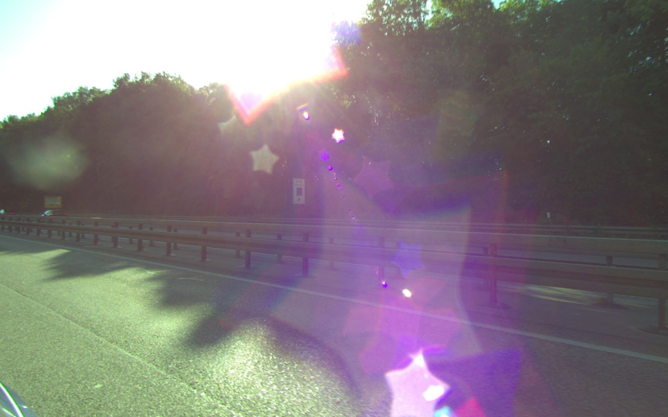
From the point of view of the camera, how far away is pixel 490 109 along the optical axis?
2155cm

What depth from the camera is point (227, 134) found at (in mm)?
42952

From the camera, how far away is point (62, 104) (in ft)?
235

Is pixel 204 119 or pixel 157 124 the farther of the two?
pixel 204 119

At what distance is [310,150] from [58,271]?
25.3 metres

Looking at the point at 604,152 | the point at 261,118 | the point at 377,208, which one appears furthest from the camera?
the point at 261,118

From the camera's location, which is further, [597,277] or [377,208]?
[377,208]

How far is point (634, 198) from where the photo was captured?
63.1 feet

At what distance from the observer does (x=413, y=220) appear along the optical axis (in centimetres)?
2291

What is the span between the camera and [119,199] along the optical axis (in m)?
55.2

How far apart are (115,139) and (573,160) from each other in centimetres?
4442

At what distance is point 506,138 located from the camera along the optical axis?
2037 centimetres

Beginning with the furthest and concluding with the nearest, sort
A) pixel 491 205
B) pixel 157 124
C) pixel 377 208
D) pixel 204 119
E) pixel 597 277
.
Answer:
1. pixel 204 119
2. pixel 157 124
3. pixel 377 208
4. pixel 491 205
5. pixel 597 277

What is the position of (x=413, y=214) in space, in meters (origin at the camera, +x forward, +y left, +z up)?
(25.86, -4.98, -0.37)

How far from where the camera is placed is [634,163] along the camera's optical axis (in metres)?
18.1

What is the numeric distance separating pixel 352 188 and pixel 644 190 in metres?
17.0

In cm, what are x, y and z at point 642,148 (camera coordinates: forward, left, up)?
(1822, -1382, 261)

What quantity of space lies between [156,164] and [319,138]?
20.3m

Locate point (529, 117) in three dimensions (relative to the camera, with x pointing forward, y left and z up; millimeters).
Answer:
(22131, -10563, 4780)

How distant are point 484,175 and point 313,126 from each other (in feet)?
42.3

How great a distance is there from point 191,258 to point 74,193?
70.5 m

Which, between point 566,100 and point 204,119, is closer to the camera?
point 566,100

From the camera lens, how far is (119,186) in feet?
169
